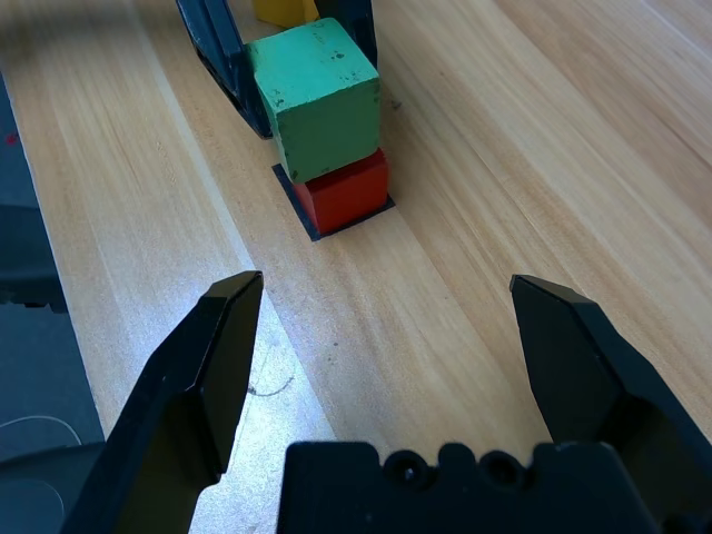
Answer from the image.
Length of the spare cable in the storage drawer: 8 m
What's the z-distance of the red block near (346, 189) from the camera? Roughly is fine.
21 cm
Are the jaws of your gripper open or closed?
Open, holding nothing
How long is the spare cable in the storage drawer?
The spare cable in the storage drawer is 8 m long.
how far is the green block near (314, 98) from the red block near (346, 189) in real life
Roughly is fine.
6 cm
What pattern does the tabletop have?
It has a light brown wood grain with long streaks.
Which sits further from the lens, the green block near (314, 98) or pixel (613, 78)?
pixel (613, 78)
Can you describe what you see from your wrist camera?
My open black gripper is over a wooden table, where a green block sits on top of a red block on a thin dark square. Another dark gripper is at the top of the view, with a yellow object between its fingers. A dark floor area is visible past the table's edge on the left.
